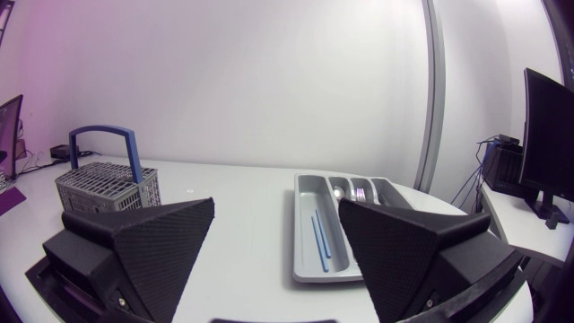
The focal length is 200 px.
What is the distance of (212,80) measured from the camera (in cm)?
73.7

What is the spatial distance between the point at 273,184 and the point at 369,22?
76.9 centimetres

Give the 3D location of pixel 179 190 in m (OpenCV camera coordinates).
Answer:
(-0.287, 0.115, 0.537)

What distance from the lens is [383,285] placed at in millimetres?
61

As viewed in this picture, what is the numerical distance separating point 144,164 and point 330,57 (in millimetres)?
877

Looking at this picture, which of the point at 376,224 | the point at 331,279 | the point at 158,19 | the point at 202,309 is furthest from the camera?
the point at 158,19

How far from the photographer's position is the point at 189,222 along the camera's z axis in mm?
72

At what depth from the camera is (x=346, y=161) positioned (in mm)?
827

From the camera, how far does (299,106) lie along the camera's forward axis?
0.772 m

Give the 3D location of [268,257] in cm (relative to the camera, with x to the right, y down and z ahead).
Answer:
(-1.7, 18.1, 31.3)

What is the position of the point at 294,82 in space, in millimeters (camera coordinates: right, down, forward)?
(61, -264, 749)

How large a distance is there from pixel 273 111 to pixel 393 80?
537 mm

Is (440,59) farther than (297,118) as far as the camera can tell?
No

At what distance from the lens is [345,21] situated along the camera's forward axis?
68.5 centimetres

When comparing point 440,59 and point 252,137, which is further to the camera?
point 252,137

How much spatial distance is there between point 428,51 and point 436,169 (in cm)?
60.1

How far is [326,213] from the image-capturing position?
17.80 inches

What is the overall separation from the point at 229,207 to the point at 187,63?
60.3cm

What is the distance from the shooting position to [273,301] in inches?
8.76

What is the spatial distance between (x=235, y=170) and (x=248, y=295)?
1.765 feet

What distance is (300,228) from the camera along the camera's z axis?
337 mm

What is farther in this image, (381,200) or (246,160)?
(246,160)

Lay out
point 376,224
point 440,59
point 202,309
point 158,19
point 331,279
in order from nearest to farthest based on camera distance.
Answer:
point 376,224
point 202,309
point 331,279
point 440,59
point 158,19
